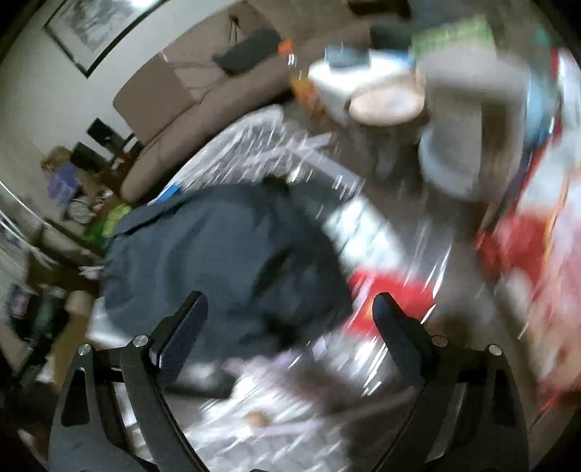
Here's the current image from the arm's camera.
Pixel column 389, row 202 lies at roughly 0.210 m from the camera.
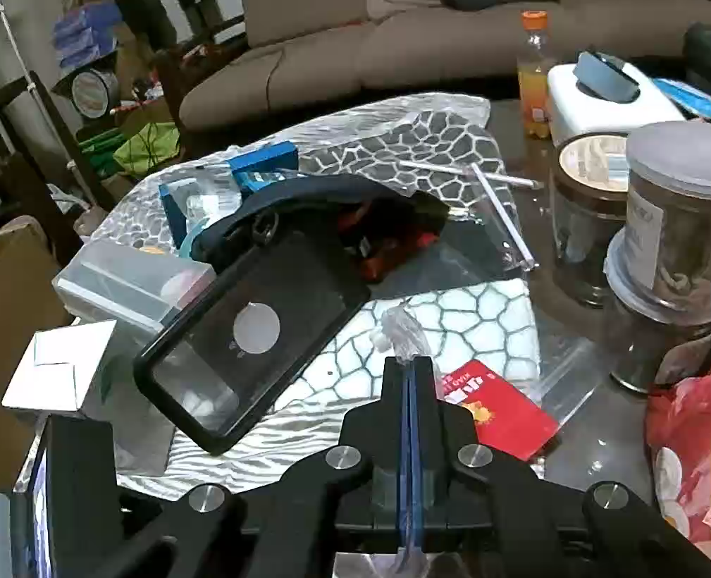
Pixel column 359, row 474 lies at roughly 0.080 m from the camera.
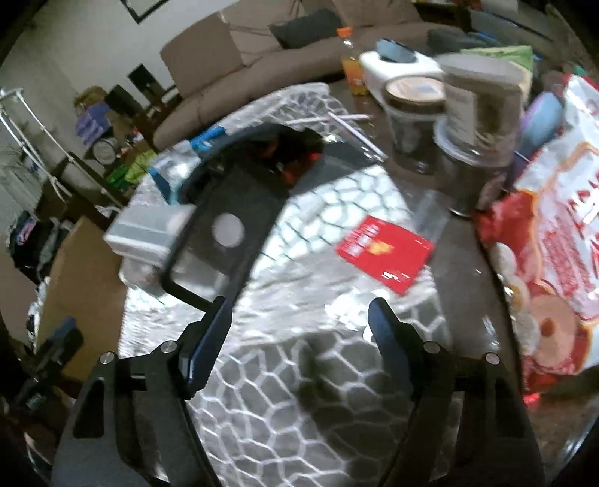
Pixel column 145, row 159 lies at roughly 1.219 m from the camera.
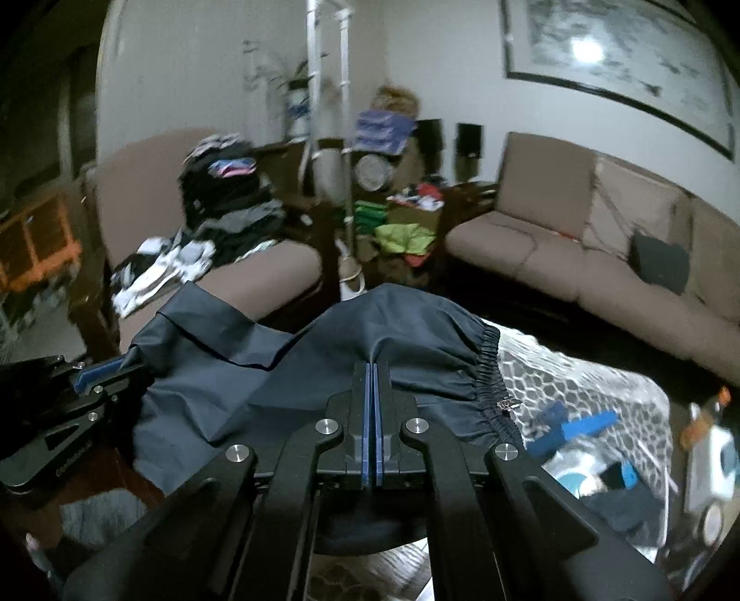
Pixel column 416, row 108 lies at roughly 1.683 m from the camera.
